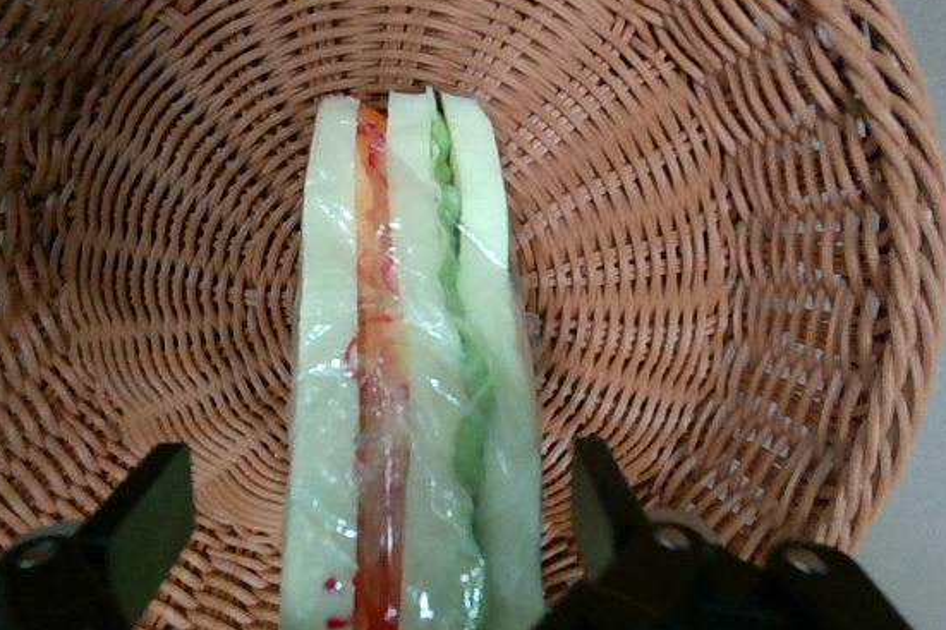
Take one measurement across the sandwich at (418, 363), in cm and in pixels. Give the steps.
Real size ≈ 4.9 cm
Endpoints: (294, 363), (529, 363)
Apparent size = 529 − 294 = 235 px
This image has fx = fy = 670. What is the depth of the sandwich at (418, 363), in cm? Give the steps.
Depth = focal length × real size ÷ apparent size = 670 × 4.9 ÷ 235 = 14.0 cm
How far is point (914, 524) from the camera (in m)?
0.234
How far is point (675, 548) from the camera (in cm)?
10.4
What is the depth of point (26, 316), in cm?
21.2
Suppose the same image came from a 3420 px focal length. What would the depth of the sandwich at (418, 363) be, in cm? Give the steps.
Depth = focal length × real size ÷ apparent size = 3420 × 4.9 ÷ 235 = 71.3 cm
